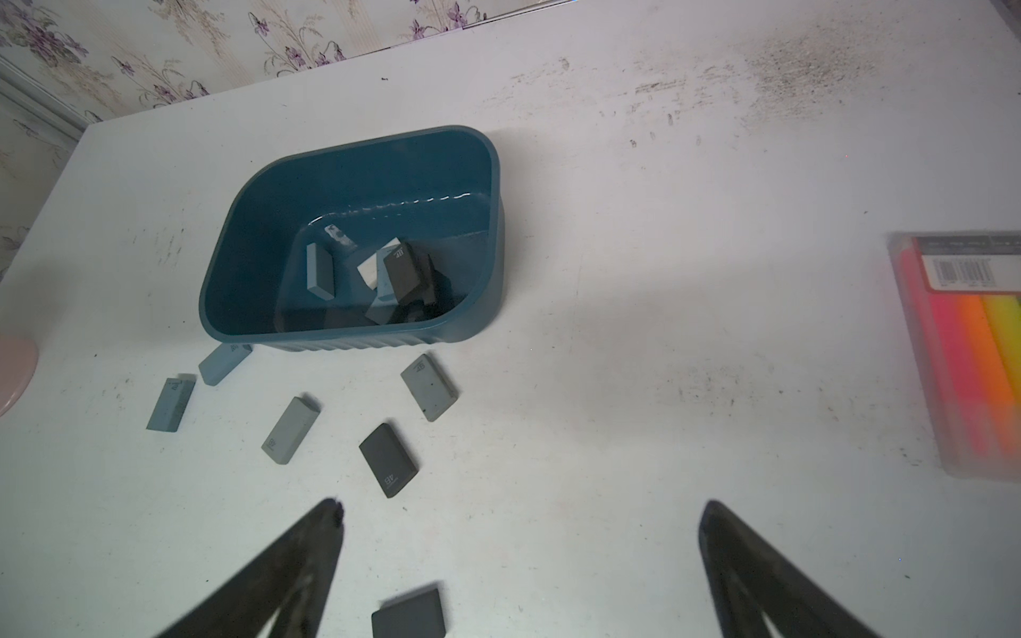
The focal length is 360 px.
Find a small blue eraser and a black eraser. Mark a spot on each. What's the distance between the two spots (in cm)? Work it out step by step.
Small blue eraser: pixel (175, 395), depth ~ 33.0 cm
Black eraser: pixel (384, 453), depth ~ 26.7 cm
Offset across the image ~ 21.8 cm
Depth offset = 33.0 - 26.7 = 6.3 cm
Distance = sqrt(offset across the image**2 + depth offset**2) = sqrt(21.8**2 + 6.3**2) = 22.7 cm
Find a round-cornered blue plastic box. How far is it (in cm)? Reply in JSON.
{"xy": [412, 187], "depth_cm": 34.1}
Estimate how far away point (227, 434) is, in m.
0.314
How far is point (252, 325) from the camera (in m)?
0.310
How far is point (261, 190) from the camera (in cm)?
32.9
